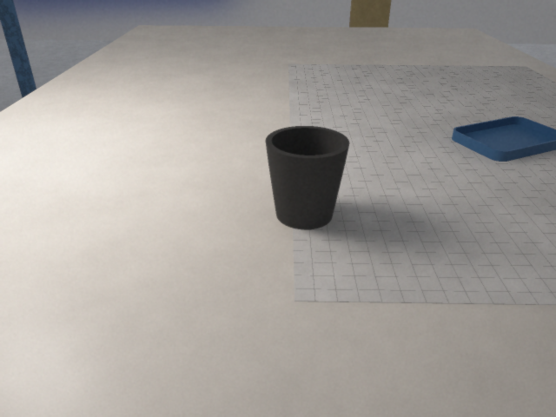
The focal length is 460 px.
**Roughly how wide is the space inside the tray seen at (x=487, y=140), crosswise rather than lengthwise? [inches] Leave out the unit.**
3

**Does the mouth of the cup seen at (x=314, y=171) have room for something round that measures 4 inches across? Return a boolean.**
false

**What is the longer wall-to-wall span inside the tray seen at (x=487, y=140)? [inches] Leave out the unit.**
4

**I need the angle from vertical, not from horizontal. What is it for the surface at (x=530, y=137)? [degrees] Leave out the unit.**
90

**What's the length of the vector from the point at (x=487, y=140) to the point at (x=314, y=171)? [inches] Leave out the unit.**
11

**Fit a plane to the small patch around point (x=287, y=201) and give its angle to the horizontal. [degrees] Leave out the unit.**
82

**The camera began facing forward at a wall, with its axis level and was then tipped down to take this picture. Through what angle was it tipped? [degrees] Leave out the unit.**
31

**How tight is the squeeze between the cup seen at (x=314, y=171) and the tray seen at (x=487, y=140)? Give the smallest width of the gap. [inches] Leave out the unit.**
8

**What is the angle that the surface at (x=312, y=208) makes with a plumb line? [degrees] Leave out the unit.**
8

